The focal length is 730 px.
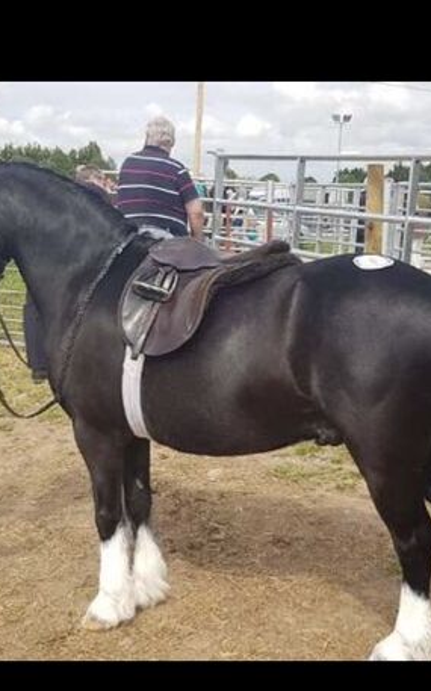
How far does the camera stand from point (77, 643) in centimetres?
307

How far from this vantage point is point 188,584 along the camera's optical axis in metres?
3.57

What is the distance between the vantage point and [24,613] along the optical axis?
10.8 feet

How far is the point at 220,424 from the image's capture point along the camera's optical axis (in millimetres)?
2831

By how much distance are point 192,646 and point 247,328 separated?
4.50ft

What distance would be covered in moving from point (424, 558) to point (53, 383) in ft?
5.48

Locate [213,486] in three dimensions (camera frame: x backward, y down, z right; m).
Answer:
(-4.76, 0.92, -0.01)

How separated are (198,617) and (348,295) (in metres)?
1.64

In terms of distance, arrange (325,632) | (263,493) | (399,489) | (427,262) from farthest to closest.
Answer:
1. (427,262)
2. (263,493)
3. (325,632)
4. (399,489)

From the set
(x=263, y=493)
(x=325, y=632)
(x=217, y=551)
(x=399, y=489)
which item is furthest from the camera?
(x=263, y=493)

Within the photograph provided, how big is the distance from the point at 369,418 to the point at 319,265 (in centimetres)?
62

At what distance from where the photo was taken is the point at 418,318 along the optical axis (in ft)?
8.29

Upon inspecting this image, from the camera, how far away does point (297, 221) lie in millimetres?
6370

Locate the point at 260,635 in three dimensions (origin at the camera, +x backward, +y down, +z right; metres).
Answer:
(-3.09, 1.23, 0.19)

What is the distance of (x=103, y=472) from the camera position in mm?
3148

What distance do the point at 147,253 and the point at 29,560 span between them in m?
1.77

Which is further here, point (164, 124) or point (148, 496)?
point (164, 124)

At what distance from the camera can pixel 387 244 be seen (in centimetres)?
883

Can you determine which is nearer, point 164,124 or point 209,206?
point 164,124

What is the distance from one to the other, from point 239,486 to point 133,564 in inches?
54.1

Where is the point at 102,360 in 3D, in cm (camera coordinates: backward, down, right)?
(-304, 6, -47)

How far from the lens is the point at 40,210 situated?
3275 mm
